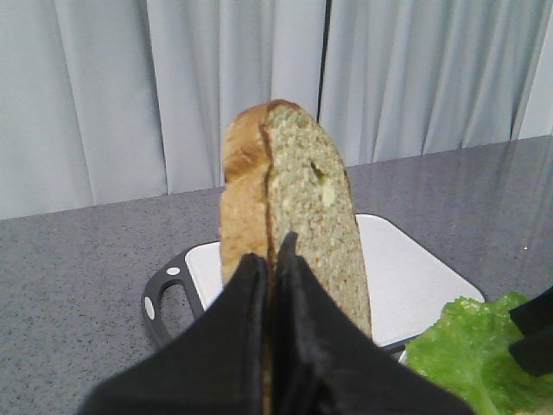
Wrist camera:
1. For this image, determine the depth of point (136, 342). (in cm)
41.5
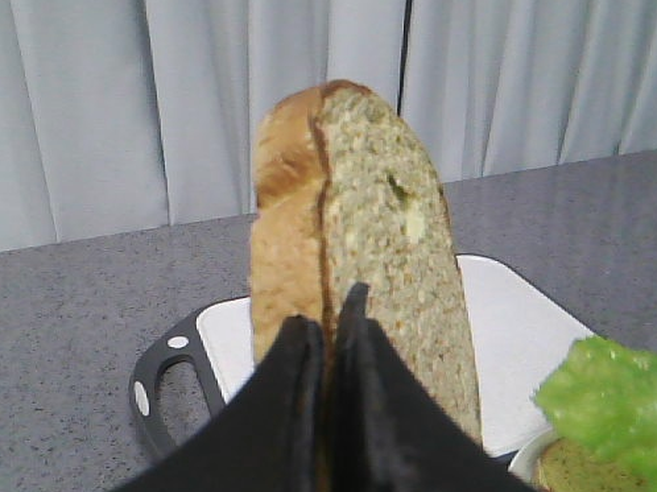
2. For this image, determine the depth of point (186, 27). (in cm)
62.6
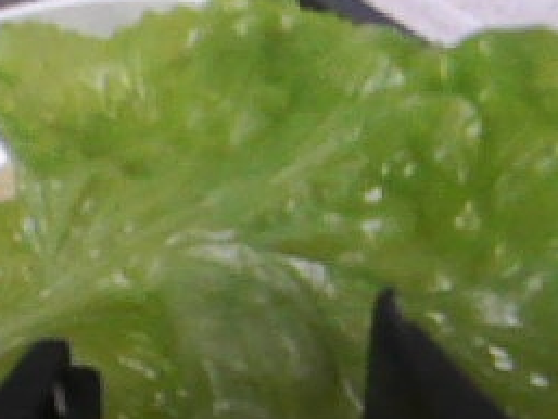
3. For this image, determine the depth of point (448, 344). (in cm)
14.2
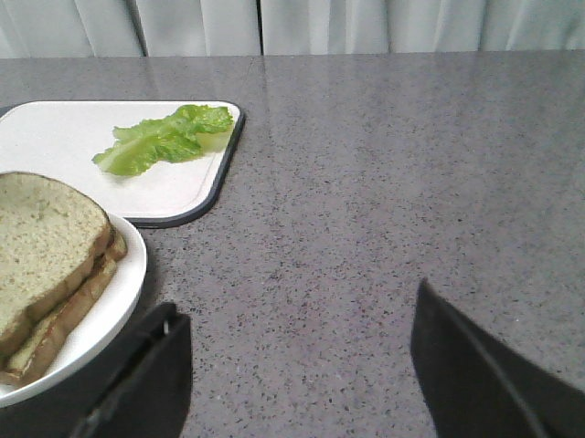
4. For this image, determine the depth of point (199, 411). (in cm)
26.4
